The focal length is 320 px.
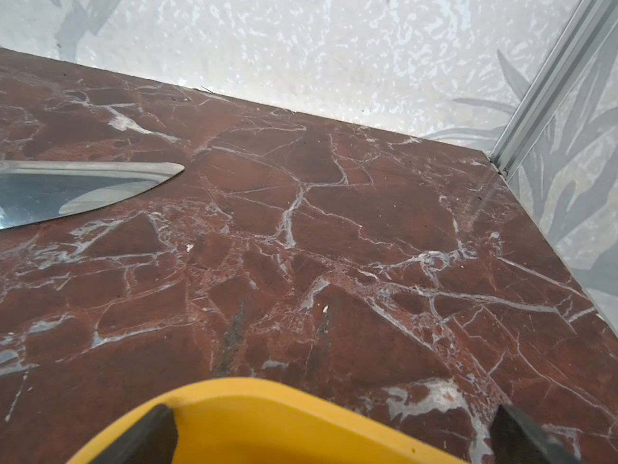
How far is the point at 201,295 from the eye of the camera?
0.676 ft

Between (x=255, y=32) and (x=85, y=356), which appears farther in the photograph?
(x=255, y=32)

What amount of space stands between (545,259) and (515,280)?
0.06 m

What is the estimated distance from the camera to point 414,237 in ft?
0.94

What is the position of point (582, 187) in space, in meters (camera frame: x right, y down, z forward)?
(0.333, -0.051, 0.369)

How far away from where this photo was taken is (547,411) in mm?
192

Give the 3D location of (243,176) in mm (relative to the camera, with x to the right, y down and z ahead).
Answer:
(-59, -47, 299)

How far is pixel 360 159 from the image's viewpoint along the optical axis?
362 mm

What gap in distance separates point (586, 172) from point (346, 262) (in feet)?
1.11

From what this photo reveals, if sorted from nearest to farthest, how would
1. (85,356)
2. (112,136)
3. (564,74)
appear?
(85,356) → (112,136) → (564,74)

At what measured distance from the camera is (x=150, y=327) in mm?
186

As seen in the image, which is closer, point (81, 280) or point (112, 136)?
point (81, 280)

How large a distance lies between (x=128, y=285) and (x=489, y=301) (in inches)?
10.15

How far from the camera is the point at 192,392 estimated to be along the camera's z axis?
0.348 feet

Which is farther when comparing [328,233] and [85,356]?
[328,233]

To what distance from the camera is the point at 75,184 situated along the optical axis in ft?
0.77

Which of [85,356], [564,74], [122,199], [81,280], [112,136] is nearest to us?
[85,356]

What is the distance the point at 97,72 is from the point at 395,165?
1.140 ft

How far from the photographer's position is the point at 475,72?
1.392 feet

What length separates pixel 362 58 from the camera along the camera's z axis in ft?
1.36

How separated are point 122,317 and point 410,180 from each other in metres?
0.29

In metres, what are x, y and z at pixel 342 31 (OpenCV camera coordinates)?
(0.042, -0.230, 0.397)

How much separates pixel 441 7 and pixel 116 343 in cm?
45.2
